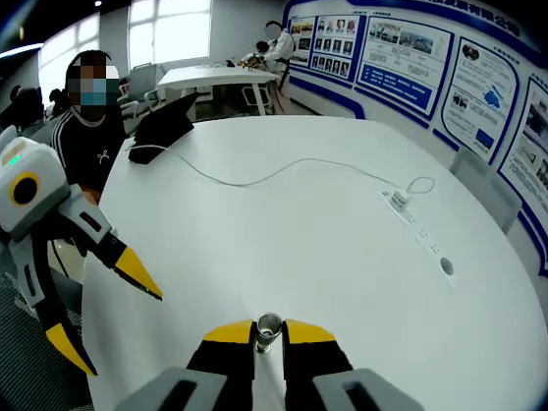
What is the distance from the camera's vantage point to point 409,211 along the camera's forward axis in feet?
1.270

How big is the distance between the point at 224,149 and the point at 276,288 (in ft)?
1.172

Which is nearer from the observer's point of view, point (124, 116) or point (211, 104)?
point (124, 116)

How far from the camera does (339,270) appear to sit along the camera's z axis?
0.871 feet

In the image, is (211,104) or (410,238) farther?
(211,104)

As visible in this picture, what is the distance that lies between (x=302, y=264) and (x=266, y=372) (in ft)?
0.480

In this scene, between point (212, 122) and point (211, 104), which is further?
point (211, 104)

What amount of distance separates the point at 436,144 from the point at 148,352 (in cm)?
236.4

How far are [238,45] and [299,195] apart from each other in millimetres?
4321

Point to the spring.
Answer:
(267, 327)

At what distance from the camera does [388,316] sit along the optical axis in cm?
21.6

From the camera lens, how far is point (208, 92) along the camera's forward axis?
3734 mm

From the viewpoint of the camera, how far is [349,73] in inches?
90.24

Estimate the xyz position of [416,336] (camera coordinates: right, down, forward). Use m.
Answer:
(0.199, 0.173, 0.191)

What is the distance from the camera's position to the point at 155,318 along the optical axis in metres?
0.186

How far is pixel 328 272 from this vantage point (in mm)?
262

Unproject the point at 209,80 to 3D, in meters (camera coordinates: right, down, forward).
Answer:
(-0.571, -1.153, 1.578)

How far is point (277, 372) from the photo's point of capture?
0.533 feet
